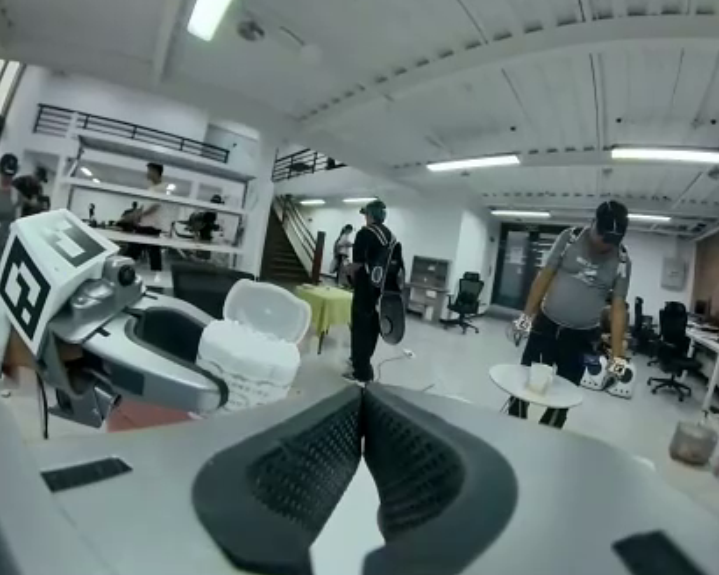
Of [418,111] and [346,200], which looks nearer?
[418,111]

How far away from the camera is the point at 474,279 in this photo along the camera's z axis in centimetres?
519.6

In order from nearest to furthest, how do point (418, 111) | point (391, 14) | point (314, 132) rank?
1. point (391, 14)
2. point (418, 111)
3. point (314, 132)

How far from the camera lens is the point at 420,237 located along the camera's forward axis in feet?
18.193

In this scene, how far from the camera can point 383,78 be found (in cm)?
225.1

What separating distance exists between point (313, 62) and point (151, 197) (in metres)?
2.074

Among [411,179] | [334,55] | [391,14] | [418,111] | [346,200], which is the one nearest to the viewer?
[391,14]

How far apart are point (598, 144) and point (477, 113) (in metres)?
1.701

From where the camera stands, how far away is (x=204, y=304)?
5.232ft

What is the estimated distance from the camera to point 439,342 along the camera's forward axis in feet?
13.983

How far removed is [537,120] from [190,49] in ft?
13.103

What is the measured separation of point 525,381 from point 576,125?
9.770 feet

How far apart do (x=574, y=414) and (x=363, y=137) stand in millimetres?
4597

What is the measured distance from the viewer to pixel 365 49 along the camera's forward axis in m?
1.862

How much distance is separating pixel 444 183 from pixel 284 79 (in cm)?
371.0

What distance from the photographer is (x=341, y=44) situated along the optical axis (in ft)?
5.991

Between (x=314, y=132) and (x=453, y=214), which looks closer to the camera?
(x=314, y=132)

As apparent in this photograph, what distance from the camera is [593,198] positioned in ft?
13.418

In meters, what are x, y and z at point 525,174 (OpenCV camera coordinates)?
(2.932, -1.932, 3.922)

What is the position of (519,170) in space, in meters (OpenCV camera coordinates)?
(2.772, -1.949, 3.842)

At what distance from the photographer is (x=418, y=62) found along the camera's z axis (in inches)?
75.38

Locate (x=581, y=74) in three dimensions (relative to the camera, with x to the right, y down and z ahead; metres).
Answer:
(1.940, -1.783, 1.424)

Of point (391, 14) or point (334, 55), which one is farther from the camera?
point (334, 55)
